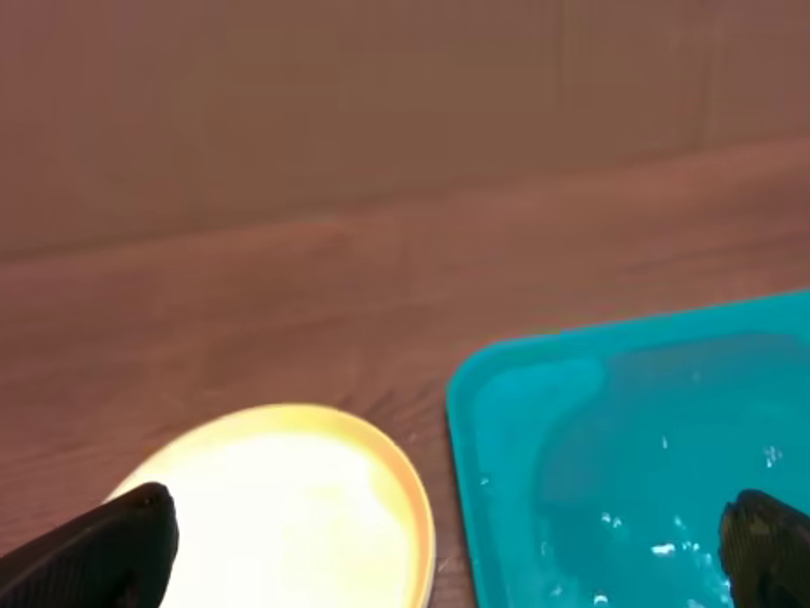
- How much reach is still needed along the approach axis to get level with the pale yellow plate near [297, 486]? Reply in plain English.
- That'd be 18.1 centimeters.
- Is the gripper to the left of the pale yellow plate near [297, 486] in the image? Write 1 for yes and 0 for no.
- 0
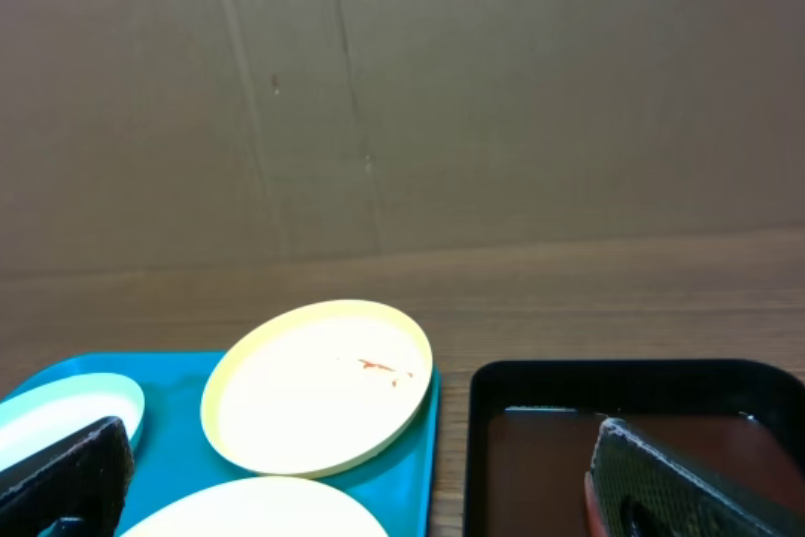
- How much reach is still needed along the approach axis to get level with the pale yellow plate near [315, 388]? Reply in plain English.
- That'd be 24.6 centimeters.
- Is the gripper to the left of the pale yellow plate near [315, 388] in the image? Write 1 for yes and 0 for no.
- 0
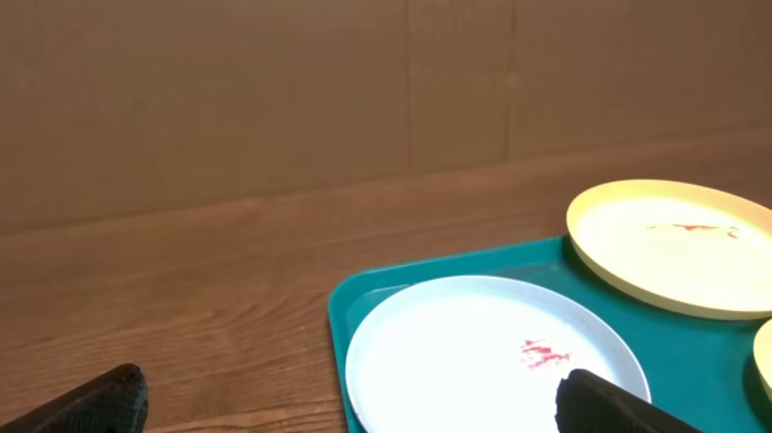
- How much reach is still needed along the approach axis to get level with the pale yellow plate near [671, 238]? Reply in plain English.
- That'd be 28.4 centimeters.
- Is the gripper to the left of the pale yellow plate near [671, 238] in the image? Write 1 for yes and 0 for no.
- 1
